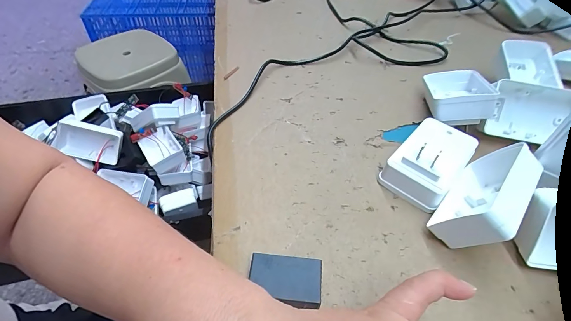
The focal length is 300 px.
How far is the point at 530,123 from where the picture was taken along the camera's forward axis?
311 mm

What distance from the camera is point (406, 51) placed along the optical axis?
1.430 feet

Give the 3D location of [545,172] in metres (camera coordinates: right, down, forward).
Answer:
(0.199, 0.009, 0.232)

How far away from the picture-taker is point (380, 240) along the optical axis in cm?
23.8

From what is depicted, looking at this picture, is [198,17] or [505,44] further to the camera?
[198,17]

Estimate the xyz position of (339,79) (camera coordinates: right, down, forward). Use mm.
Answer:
(69, -104, 388)

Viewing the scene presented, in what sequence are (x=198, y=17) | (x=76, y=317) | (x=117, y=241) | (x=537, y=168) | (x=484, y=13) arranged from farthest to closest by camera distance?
(x=198, y=17)
(x=484, y=13)
(x=76, y=317)
(x=537, y=168)
(x=117, y=241)

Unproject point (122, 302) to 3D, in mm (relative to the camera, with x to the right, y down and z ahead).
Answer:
(-82, 72, 153)

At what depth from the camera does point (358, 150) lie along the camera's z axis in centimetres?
30.5

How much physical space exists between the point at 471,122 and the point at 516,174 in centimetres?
9.8

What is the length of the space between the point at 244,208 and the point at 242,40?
0.376m

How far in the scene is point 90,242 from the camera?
17.1cm

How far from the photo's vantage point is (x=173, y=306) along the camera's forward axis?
0.452ft

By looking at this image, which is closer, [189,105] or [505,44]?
[505,44]

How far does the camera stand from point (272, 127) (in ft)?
1.067

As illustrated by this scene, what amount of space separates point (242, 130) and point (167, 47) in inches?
33.69

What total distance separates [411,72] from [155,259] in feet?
1.241

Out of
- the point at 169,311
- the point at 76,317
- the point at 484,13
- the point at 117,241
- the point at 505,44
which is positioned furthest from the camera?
the point at 484,13

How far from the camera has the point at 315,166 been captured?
288 mm

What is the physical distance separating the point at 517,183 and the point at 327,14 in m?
0.444

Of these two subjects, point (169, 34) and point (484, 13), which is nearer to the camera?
point (484, 13)

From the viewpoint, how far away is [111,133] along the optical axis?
0.504m

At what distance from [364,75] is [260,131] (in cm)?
17.2
